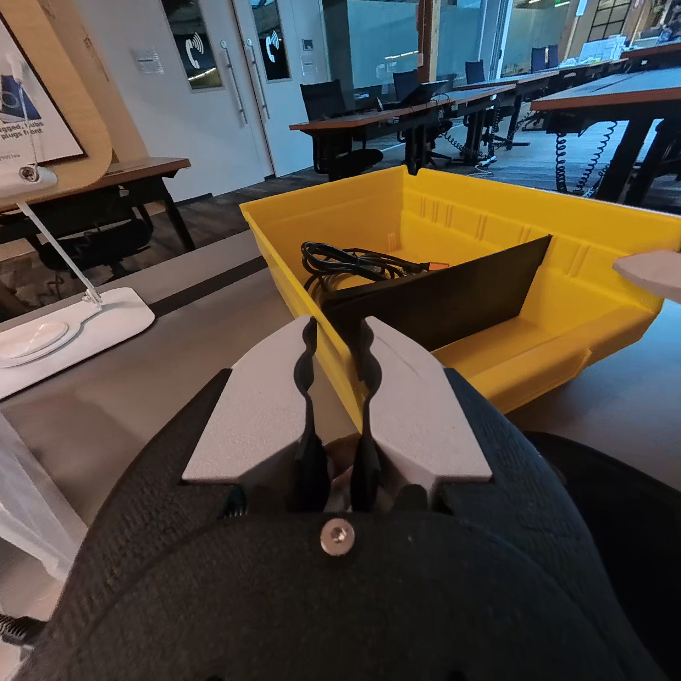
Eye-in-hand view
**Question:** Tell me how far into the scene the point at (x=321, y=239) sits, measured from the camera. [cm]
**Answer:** 35.3 centimeters

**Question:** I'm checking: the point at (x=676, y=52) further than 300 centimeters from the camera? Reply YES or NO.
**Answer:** NO

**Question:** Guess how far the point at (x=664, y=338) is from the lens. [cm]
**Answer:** 22.4 centimeters

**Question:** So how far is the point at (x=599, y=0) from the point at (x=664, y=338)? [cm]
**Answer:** 837.9 centimeters

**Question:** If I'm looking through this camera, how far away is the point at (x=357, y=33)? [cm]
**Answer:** 407.4 centimeters

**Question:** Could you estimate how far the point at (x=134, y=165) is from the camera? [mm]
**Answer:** 1434 millimeters

